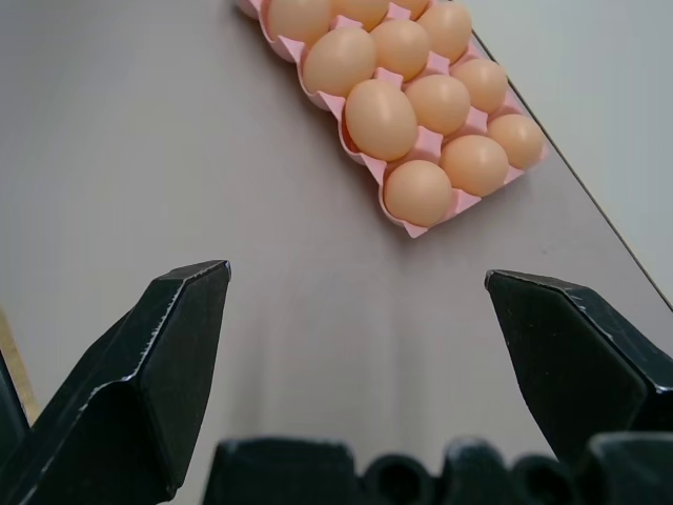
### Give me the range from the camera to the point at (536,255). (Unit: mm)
285

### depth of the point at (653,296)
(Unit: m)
0.304

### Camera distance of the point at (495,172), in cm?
25.0

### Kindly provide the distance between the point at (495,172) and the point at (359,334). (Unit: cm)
12.7

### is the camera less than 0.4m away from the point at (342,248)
yes

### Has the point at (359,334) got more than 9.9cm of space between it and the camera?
yes

